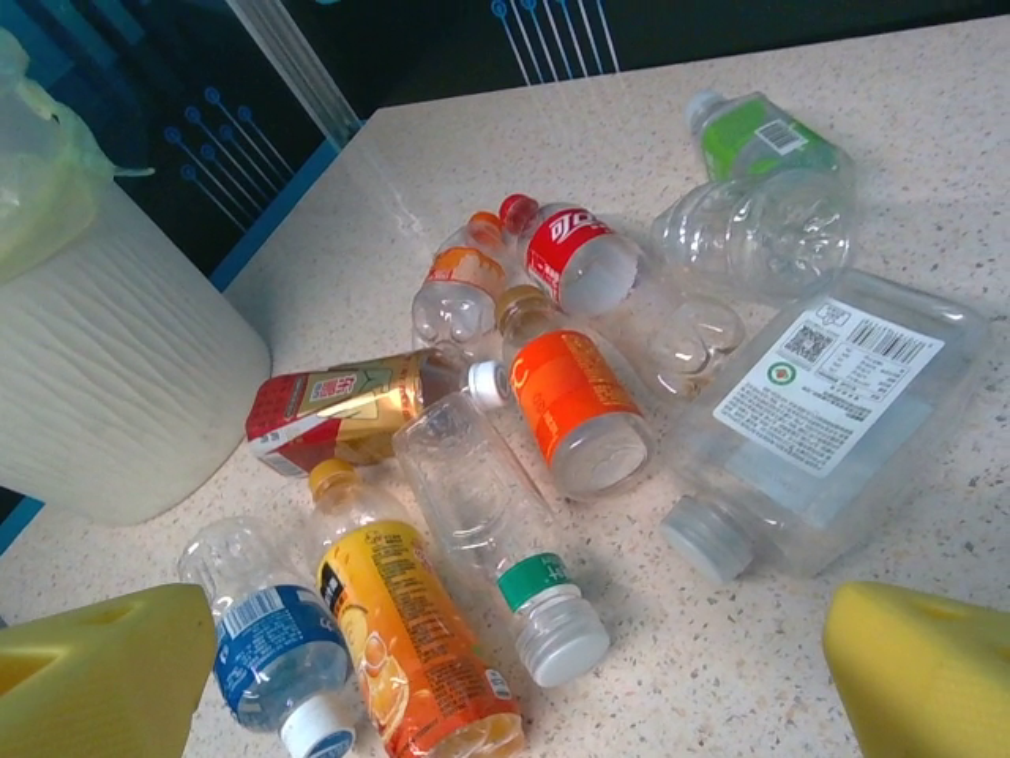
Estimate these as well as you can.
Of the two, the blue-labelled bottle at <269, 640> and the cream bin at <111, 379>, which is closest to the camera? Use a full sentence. Between the cream bin at <111, 379> and the blue-labelled bottle at <269, 640>, the nearer to the camera turns out to be the blue-labelled bottle.
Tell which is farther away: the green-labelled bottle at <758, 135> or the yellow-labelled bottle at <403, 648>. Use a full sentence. For the green-labelled bottle at <758, 135> versus the yellow-labelled bottle at <403, 648>, the deeper object is the green-labelled bottle.
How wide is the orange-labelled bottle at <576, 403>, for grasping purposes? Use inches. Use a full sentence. To grasp the orange-labelled bottle at <576, 403>, the gripper must open about 2.1in.
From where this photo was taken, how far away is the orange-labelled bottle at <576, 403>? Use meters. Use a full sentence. From where the picture was taken, the orange-labelled bottle at <576, 403> is about 0.318m away.
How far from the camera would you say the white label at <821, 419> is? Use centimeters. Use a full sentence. From the lens, the white label at <821, 419> is about 27.0cm away.
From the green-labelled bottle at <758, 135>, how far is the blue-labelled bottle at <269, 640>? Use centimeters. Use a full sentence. Taking depth into account, the green-labelled bottle at <758, 135> and the blue-labelled bottle at <269, 640> are 40.6cm apart.
